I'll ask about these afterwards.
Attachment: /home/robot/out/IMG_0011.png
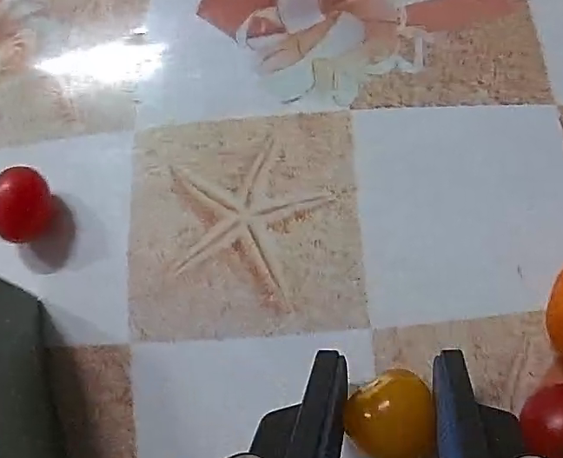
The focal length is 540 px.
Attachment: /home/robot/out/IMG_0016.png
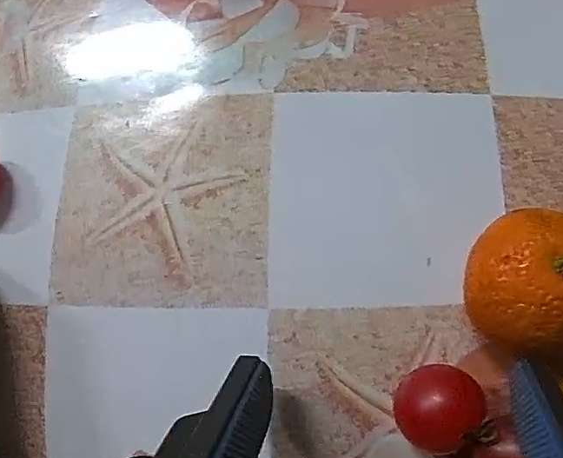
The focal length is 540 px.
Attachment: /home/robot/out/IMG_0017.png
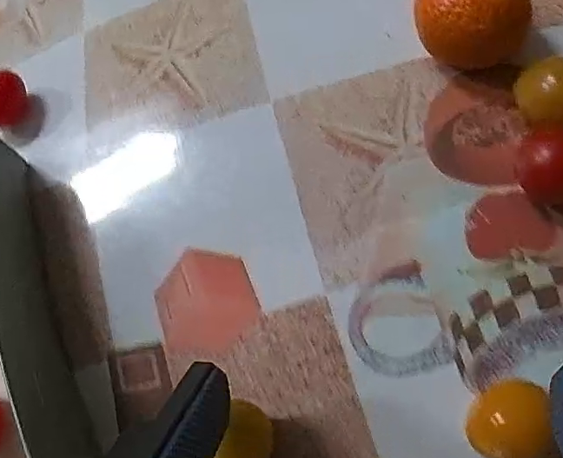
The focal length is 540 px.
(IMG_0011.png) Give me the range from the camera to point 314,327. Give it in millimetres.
138
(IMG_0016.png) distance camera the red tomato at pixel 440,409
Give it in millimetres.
112
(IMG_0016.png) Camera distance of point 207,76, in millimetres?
160
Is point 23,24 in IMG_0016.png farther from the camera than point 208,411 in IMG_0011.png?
Yep.
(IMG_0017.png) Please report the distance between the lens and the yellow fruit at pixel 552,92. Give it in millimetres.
132
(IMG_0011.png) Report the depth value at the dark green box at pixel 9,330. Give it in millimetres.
122
